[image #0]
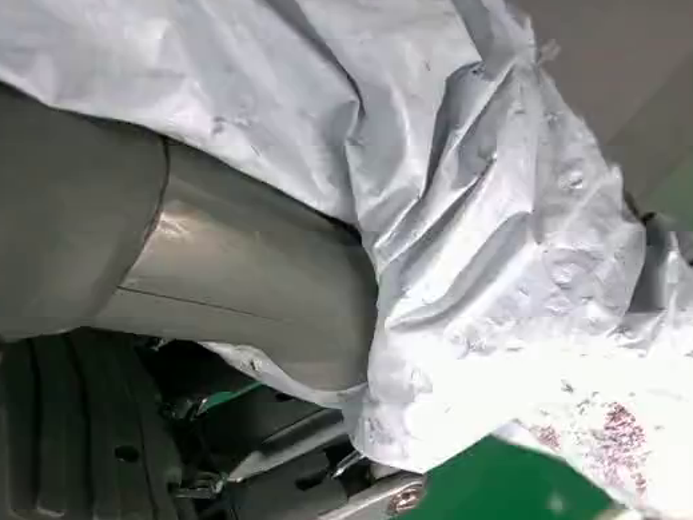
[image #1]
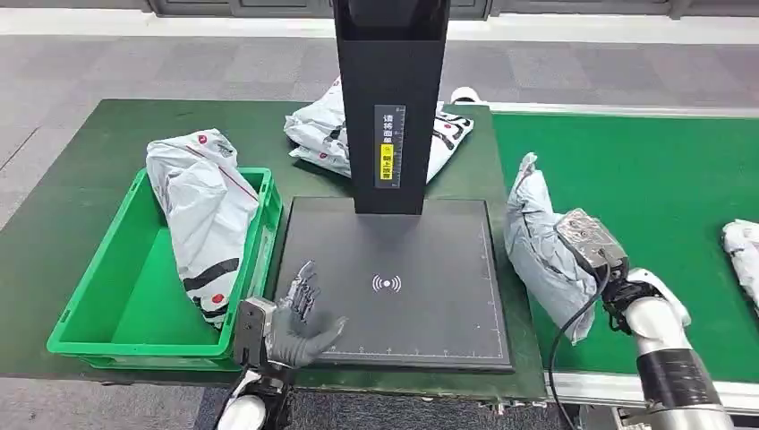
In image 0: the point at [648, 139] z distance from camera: 27.2 centimeters
